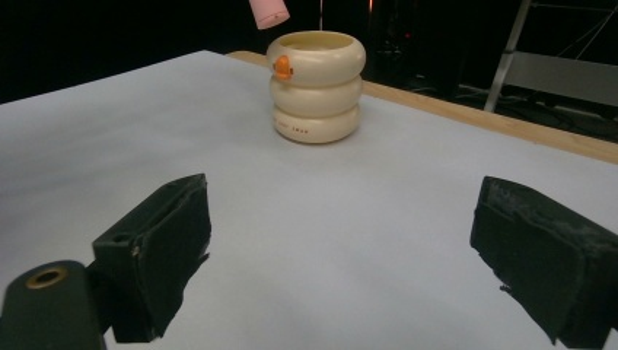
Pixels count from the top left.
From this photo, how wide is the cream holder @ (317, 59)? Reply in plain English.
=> Approximately 9.3 centimeters.
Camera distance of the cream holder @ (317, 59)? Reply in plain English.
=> Estimated at 29.0 centimeters.
